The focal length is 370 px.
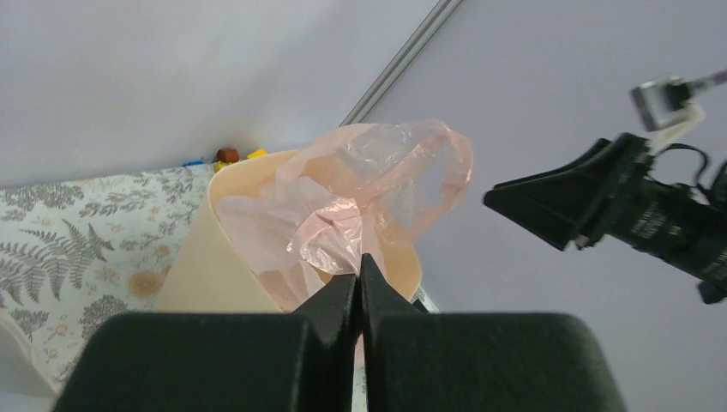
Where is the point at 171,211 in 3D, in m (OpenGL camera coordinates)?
(-0.303, -0.002, -0.572)

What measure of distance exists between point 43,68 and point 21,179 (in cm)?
17.9

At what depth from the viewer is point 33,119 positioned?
16.06 inches

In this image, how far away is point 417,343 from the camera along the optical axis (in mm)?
33

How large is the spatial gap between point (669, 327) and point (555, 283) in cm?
19.6

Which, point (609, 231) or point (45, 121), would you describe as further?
point (45, 121)

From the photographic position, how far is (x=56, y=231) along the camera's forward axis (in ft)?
1.50

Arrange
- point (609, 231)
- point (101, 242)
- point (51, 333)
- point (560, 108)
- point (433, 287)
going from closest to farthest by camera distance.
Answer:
point (609, 231), point (51, 333), point (101, 242), point (560, 108), point (433, 287)

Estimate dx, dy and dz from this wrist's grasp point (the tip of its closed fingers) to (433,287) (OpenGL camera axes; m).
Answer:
(0.170, -0.173, -0.759)

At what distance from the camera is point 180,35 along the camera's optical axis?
43.2 cm

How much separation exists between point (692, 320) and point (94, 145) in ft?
3.27

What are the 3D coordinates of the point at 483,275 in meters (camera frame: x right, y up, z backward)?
(0.267, -0.147, -0.830)

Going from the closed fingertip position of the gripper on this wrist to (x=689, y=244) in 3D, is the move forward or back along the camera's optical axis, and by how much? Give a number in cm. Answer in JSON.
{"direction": "forward", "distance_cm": 13.9}

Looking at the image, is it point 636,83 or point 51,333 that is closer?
point 51,333

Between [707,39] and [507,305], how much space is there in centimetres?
57.6

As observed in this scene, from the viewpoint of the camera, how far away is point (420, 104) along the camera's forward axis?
0.81 metres

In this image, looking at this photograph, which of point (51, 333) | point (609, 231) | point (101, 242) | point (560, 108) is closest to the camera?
point (609, 231)

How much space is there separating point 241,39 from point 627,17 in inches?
23.97

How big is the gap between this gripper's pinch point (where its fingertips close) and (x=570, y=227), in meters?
0.23

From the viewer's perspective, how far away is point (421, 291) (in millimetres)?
852

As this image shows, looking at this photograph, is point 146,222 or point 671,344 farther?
point 671,344

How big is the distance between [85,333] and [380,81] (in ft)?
2.28

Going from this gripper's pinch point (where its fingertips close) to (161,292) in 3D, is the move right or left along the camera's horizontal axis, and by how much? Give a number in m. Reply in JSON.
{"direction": "left", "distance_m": 0.233}

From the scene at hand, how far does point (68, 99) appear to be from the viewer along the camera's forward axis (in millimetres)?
413

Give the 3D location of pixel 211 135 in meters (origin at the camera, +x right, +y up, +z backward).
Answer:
(-0.265, 0.128, -0.631)

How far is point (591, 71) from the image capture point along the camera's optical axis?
2.086 ft

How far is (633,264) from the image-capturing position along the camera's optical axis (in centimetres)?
67.2
